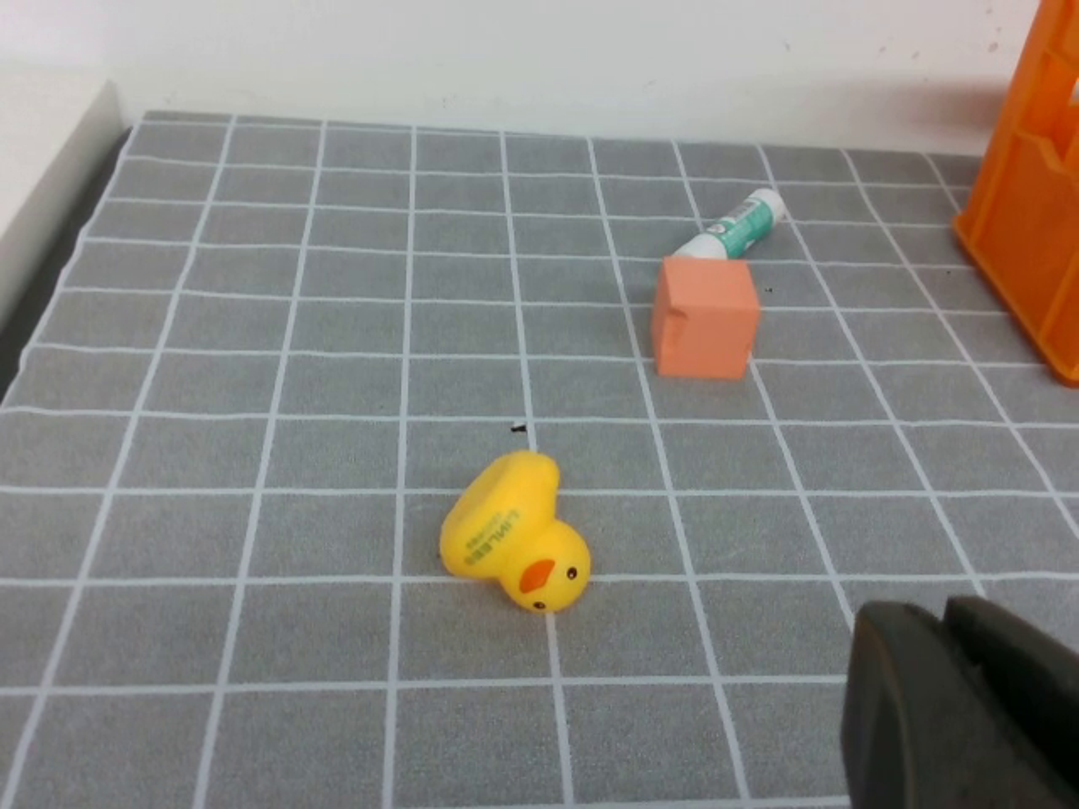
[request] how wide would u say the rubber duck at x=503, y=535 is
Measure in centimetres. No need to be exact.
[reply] My estimate is 4 centimetres.
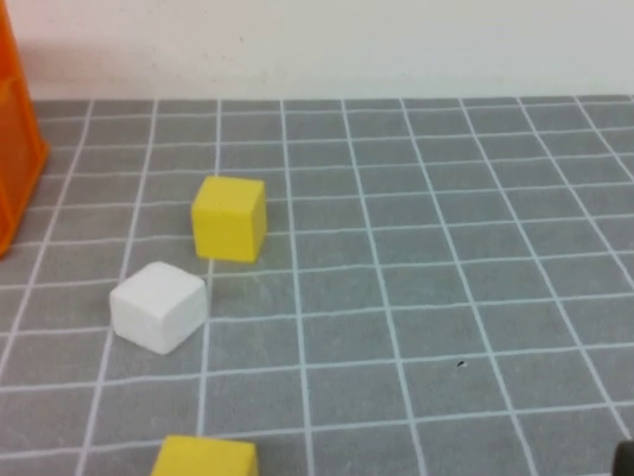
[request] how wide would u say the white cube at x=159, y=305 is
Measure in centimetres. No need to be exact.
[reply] My estimate is 5 centimetres.
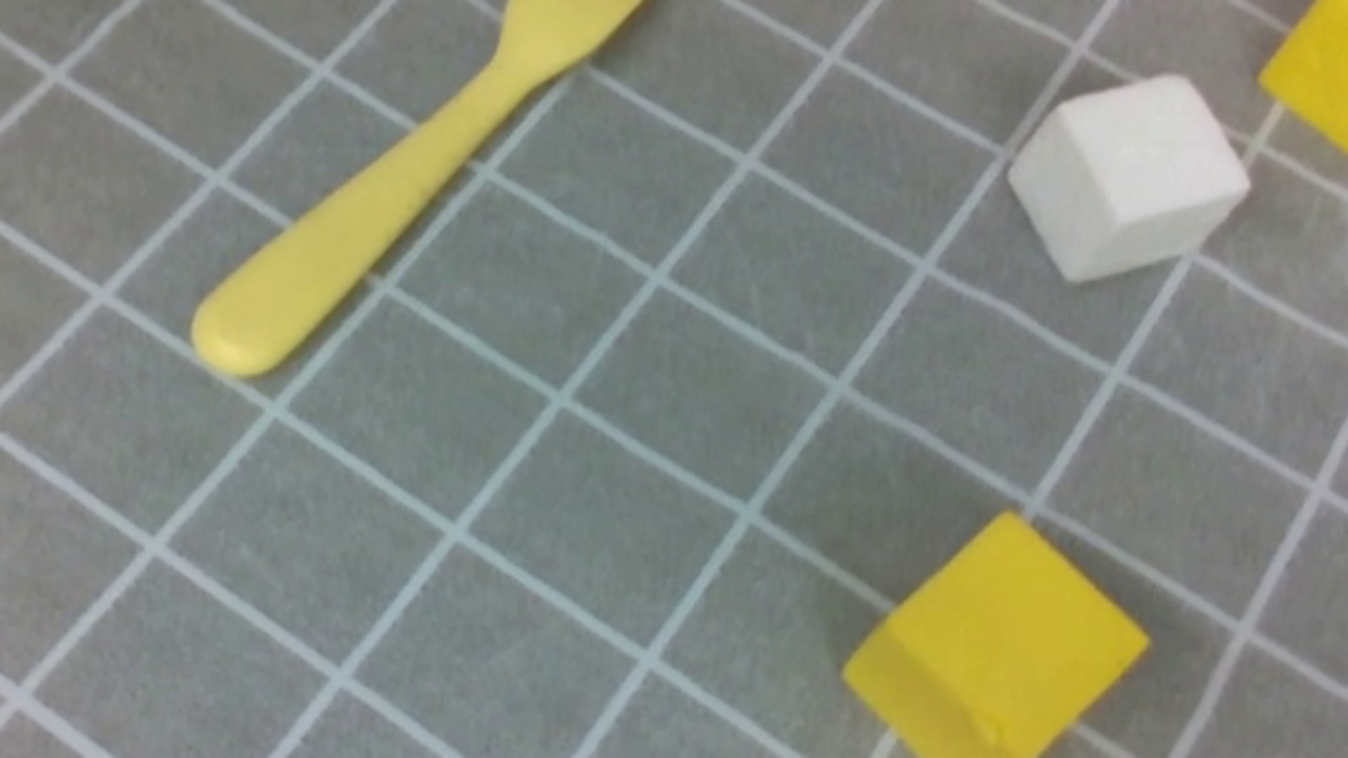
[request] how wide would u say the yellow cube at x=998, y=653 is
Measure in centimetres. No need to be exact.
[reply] My estimate is 5 centimetres.
